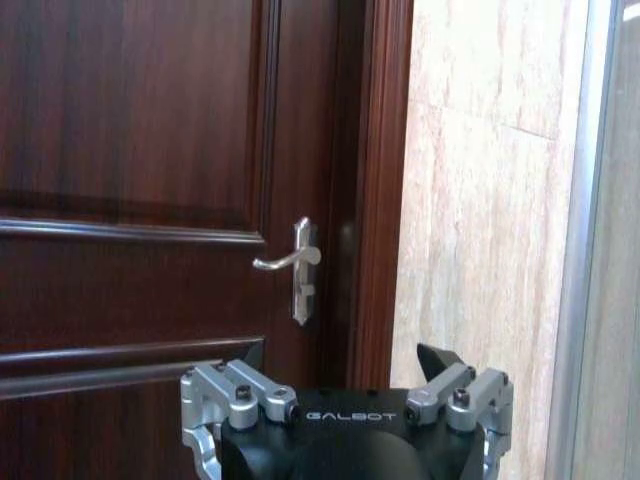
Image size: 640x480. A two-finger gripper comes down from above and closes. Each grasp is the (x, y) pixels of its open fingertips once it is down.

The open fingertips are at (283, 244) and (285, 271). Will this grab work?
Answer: Yes

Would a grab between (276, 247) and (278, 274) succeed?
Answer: Yes

